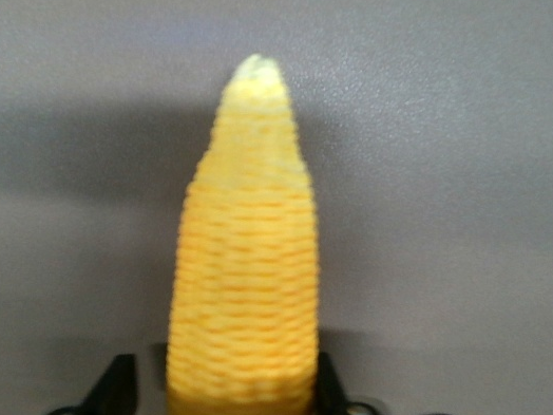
To bring the jaws onto the corn vertically in the wrist view, the gripper should travel 5.2 cm up.
